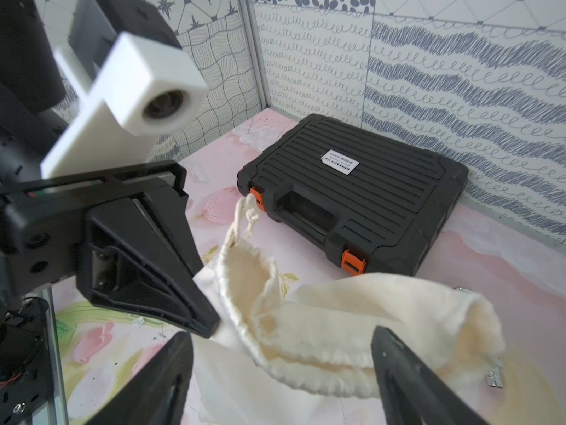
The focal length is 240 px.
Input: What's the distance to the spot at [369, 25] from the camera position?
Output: About 44.7cm
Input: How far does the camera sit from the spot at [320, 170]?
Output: About 47.3cm
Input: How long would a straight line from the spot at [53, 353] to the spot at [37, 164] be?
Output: About 44.5cm
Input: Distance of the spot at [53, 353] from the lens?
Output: About 40.6cm
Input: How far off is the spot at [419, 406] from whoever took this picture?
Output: About 6.8cm
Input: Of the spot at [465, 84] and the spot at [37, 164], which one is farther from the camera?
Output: The spot at [465, 84]
